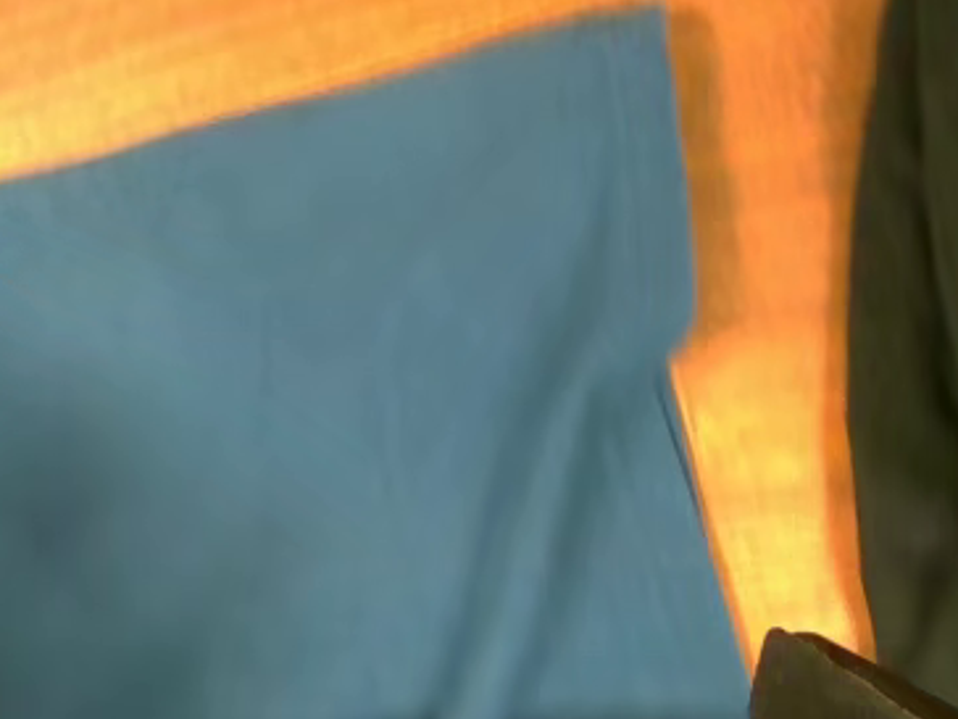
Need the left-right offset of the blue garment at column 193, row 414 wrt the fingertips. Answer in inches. 2.8 inches left, approximately.
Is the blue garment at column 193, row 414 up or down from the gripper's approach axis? You'd move down.
